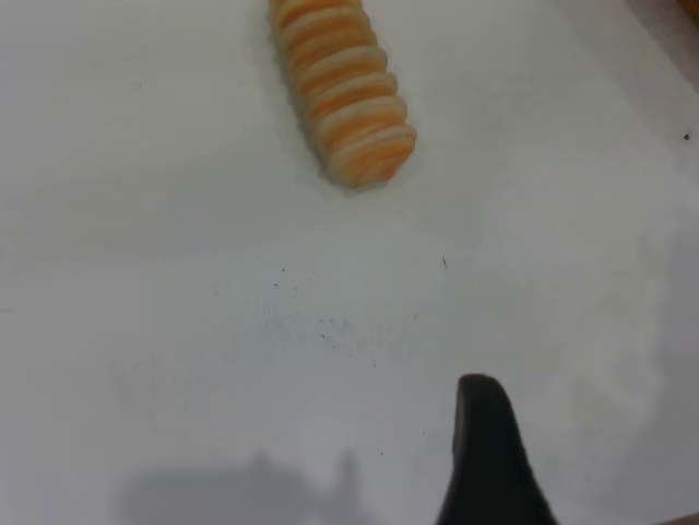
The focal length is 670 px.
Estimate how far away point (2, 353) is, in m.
0.370
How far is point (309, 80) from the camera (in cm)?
41.4
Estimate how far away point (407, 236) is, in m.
0.428
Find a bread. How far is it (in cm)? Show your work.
Pixel: (353, 109)
Edge pixels: (298, 101), (386, 68)
Size in pixels = sqrt((386 - 298)**2 + (101 - 68)**2) = 94 px
Physical size ~ 5.9 cm
Depth = focal length * physical size / size in pixels = 670 * 5.9 / 94 = 42.1 cm
